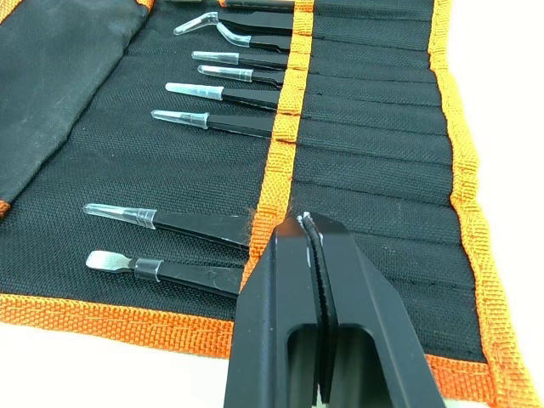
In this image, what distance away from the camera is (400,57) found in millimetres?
153

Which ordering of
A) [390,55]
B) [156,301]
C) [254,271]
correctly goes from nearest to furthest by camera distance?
[254,271], [156,301], [390,55]

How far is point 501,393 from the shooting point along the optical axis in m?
0.079

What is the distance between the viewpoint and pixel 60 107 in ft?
0.434

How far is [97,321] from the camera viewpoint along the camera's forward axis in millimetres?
91

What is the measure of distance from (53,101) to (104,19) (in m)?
0.056

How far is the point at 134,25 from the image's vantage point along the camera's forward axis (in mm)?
165

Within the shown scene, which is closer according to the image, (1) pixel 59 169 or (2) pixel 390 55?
(1) pixel 59 169

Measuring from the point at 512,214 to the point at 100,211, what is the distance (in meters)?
0.134

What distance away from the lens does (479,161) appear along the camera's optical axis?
0.116 m

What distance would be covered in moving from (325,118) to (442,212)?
5.5 centimetres

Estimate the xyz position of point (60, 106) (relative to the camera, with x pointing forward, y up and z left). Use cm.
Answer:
(13.2, 3.8, 8.5)

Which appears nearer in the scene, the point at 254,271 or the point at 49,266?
the point at 254,271

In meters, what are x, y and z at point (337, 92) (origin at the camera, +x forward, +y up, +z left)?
(0.141, 0.046, -0.028)

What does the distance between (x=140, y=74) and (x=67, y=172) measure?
0.060m

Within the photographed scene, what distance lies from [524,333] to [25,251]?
0.144m

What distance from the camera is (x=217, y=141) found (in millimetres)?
128

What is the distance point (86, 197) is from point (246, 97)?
71 millimetres

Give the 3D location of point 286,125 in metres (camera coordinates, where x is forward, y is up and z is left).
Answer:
(0.129, 0.029, -0.006)

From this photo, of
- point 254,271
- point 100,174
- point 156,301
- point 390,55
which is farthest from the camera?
point 390,55

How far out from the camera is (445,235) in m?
0.103

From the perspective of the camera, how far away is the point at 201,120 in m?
0.130

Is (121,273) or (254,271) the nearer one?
(254,271)
